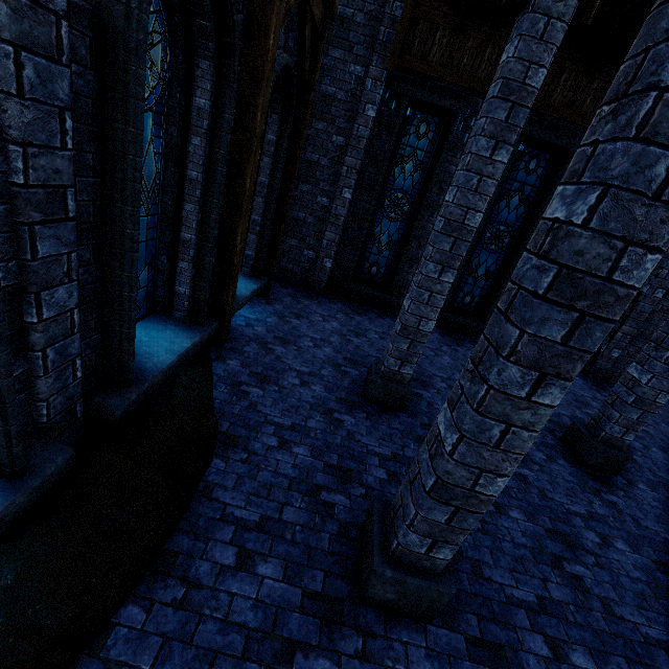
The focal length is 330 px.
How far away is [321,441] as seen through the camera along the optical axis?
182 inches

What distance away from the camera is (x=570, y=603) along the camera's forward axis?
3.55 m

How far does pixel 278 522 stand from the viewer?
3.43m

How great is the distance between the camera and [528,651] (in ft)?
9.91

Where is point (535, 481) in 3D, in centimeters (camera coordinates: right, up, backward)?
(312, -228, -519)

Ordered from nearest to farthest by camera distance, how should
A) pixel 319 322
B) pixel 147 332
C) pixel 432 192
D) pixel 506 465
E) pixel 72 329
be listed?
pixel 506 465 → pixel 72 329 → pixel 147 332 → pixel 319 322 → pixel 432 192

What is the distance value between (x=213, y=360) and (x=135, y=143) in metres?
3.57

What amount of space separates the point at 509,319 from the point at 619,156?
94 cm

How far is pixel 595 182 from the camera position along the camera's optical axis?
1692 mm

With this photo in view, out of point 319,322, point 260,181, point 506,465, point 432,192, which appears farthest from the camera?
point 432,192

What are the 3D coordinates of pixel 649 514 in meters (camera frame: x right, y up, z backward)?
(4.96, -2.84, -5.26)

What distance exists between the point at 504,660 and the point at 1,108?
17.8 ft

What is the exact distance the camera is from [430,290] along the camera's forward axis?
4.96m

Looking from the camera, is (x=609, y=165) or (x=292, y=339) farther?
(x=292, y=339)

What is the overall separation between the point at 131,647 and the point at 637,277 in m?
3.94

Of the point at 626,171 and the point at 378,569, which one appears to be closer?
the point at 626,171

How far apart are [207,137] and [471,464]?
4509mm

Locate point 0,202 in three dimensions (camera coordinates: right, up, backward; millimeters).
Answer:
(-2048, 811, -2051)

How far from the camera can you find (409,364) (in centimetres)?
548

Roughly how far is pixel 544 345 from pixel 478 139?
3.41 meters

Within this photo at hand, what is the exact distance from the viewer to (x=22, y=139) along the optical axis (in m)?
2.00

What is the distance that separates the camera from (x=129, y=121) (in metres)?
2.58
